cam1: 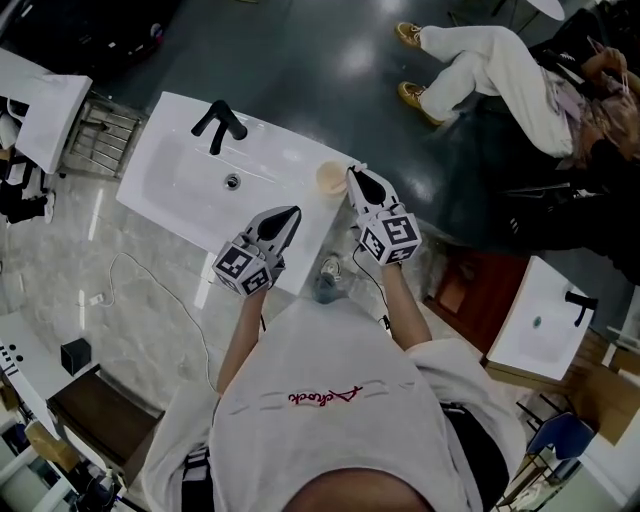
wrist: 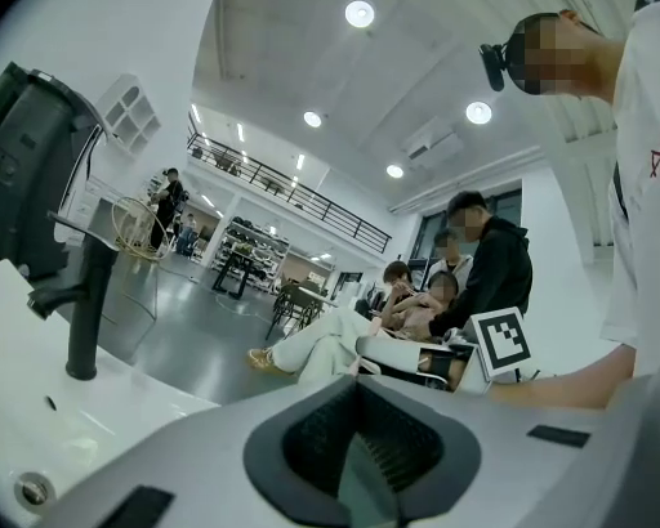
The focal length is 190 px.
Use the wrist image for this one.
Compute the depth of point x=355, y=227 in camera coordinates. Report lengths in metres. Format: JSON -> {"value_m": 6.40}
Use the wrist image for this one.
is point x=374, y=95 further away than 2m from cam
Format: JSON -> {"value": true}
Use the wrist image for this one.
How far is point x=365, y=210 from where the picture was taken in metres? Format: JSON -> {"value_m": 6.61}
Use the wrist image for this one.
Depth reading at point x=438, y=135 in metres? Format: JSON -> {"value_m": 3.65}
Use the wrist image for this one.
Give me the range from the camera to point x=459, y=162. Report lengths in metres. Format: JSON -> {"value_m": 4.20}
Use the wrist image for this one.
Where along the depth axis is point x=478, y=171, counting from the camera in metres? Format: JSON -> {"value_m": 3.60}
